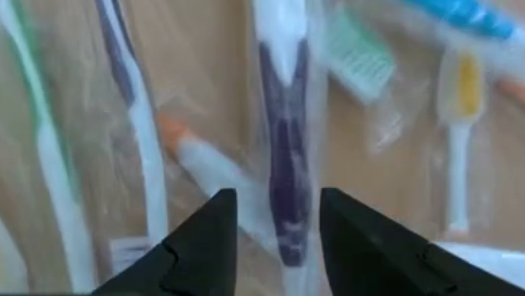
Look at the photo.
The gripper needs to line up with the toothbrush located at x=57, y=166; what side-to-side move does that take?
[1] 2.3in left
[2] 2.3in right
1
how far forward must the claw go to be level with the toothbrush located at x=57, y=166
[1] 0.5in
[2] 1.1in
1
